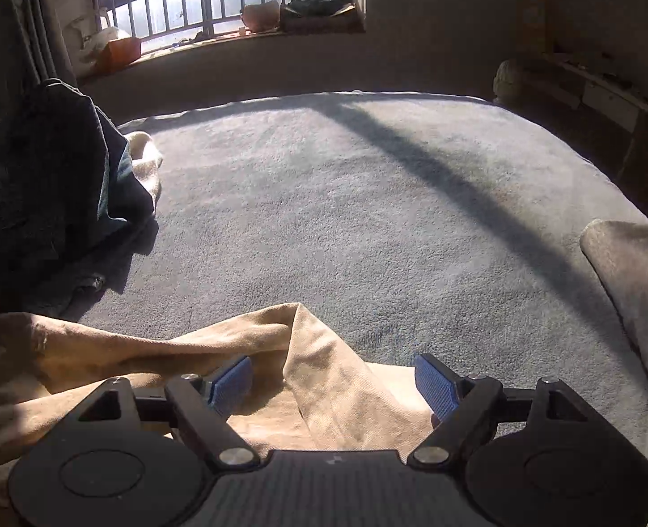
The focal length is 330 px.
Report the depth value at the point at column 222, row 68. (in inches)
Around 49.3 inches.
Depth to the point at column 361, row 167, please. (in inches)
Around 18.2 inches.
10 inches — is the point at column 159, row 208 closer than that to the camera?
No.
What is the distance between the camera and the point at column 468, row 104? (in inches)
Around 28.0 inches.
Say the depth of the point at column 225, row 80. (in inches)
Around 50.5 inches.
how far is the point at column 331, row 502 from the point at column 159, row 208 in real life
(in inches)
Around 18.0 inches.
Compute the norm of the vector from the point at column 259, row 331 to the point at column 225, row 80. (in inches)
Around 55.8 inches.
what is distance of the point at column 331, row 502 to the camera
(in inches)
Around 1.8 inches.
